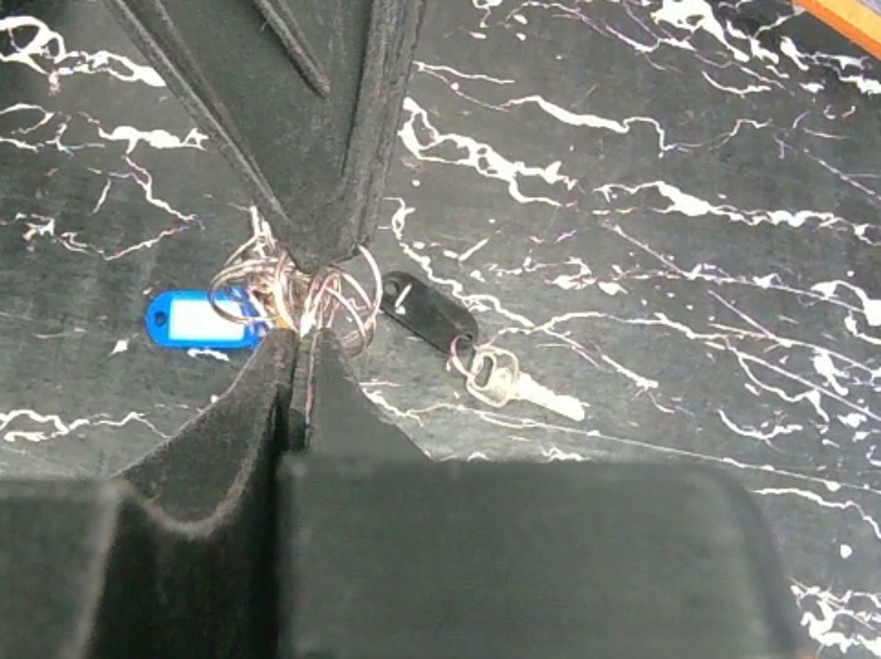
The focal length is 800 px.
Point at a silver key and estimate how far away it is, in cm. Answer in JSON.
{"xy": [502, 385], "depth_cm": 33.8}
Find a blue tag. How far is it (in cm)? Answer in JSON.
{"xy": [185, 324], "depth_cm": 31.5}
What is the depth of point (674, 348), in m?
0.360
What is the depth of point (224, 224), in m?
0.346
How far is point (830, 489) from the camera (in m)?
0.345
